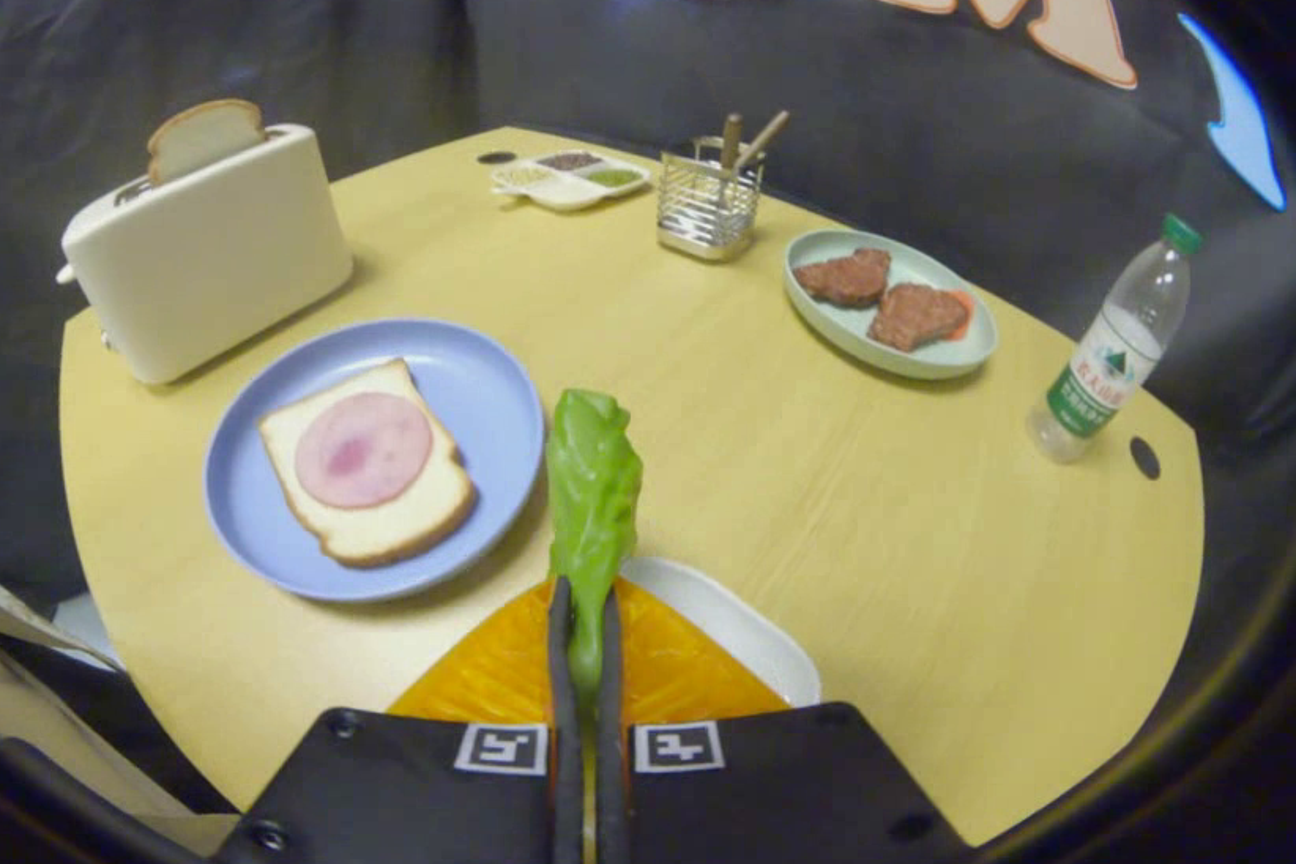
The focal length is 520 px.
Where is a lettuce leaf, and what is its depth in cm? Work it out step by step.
Position in the image: (598, 480)
Endpoints: (551, 552), (631, 552)
Apparent size = 631 - 551 = 80 px
Physical size ≈ 2.3 cm
Depth = focal length × physical size / apparent size = 520 × 2.3 / 80 = 14.9 cm
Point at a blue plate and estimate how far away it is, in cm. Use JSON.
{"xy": [472, 377], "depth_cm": 31.8}
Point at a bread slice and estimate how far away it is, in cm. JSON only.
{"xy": [380, 535], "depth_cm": 22.3}
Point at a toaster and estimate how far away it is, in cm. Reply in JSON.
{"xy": [205, 254], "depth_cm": 28.2}
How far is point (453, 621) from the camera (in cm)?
21.7
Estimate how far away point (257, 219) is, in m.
0.302
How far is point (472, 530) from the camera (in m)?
0.243
